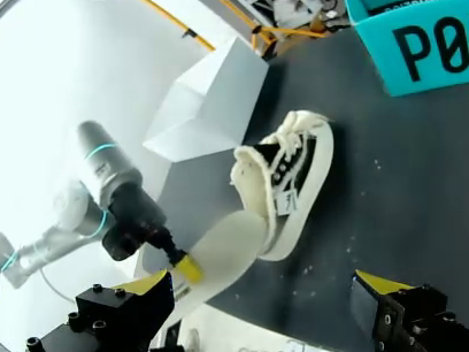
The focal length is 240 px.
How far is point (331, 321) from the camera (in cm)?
28.2
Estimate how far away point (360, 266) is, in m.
0.290
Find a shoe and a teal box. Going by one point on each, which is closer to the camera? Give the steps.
Shoe: pixel (278, 174), depth ≈ 33.3 cm
Teal box: pixel (437, 47), depth ≈ 22.3 cm
Comparison: 22.3 < 33.3
Closer: teal box
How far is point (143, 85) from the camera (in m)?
1.535
